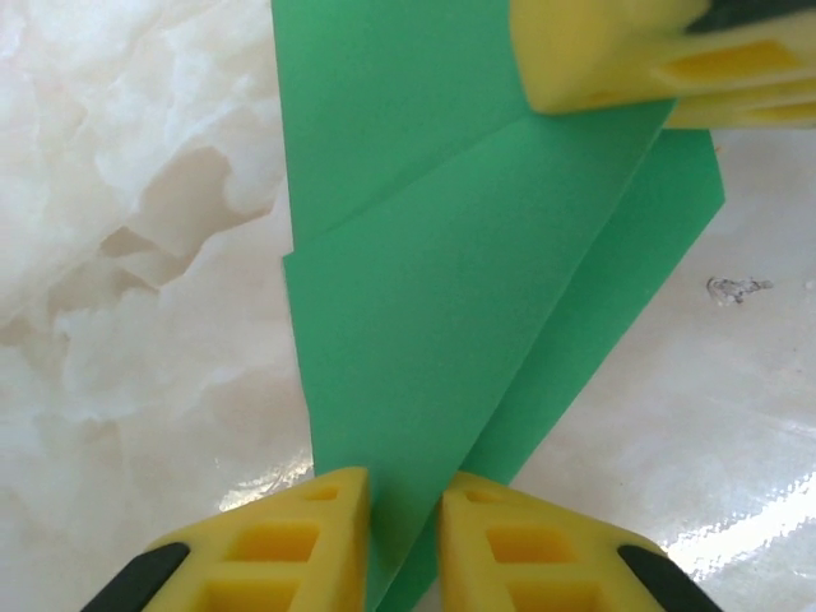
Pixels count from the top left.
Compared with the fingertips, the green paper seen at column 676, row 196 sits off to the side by 2.2 in to the right.
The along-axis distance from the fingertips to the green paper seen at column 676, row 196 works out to 1.3 in.
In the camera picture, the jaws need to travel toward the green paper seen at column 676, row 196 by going up.
